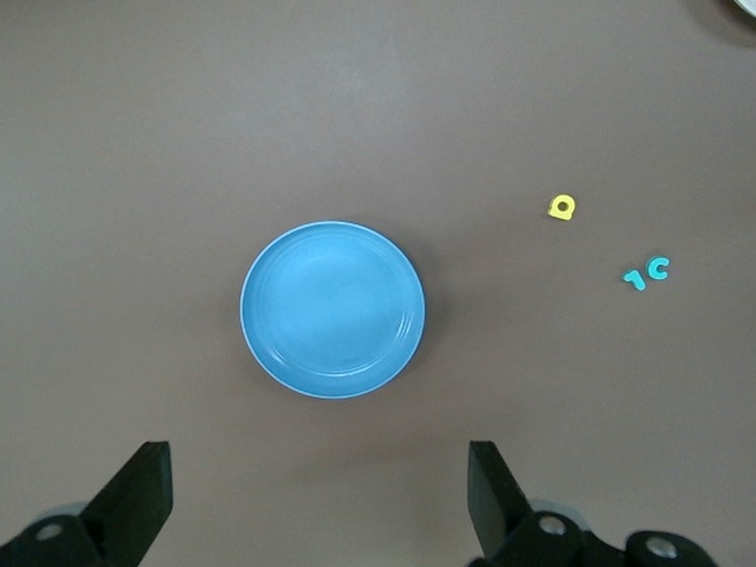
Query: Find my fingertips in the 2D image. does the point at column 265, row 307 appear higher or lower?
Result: higher
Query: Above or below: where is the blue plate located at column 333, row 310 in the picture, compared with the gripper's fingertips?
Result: above
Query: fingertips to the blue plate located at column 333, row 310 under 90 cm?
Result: yes
